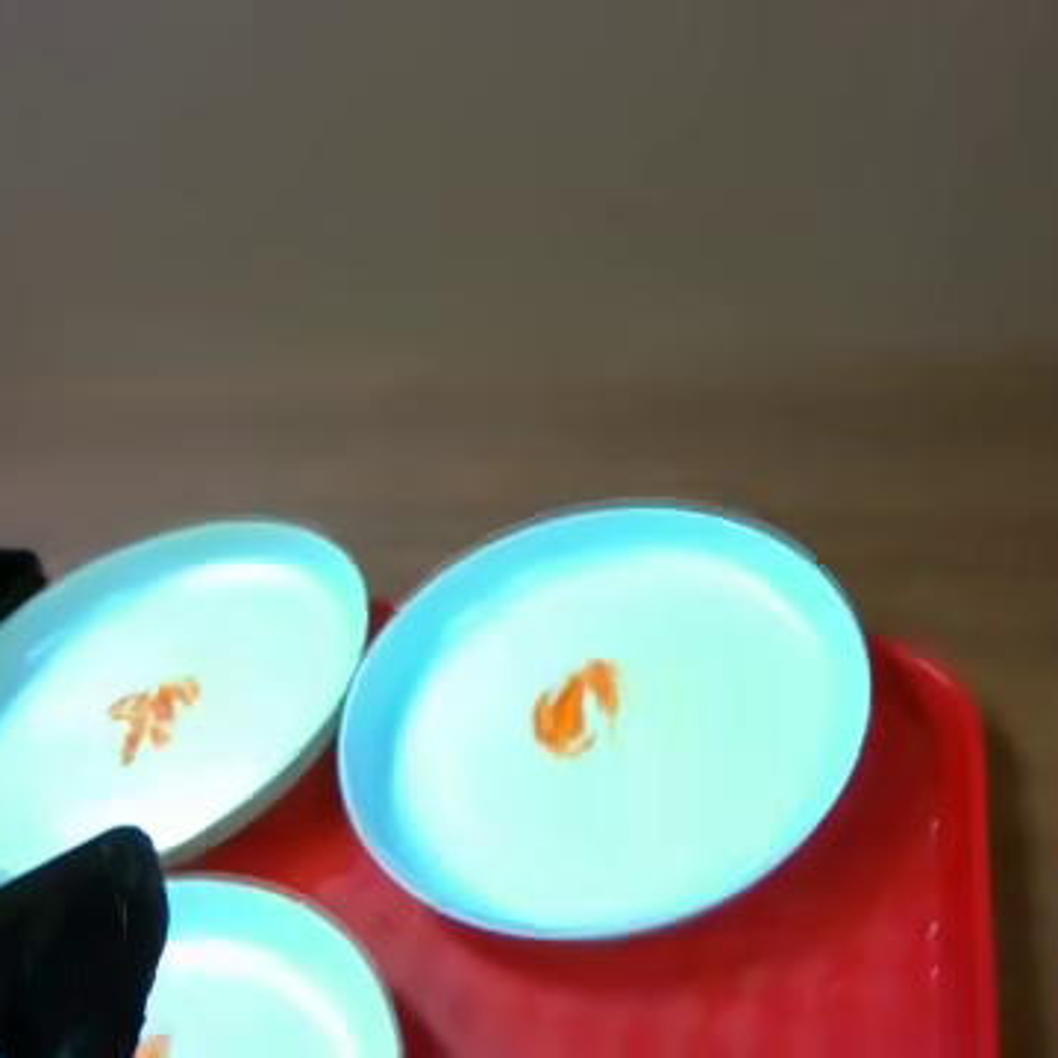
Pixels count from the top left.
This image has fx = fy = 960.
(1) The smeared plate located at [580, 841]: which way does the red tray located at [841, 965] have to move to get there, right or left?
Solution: left
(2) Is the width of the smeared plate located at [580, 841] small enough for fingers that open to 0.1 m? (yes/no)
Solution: no
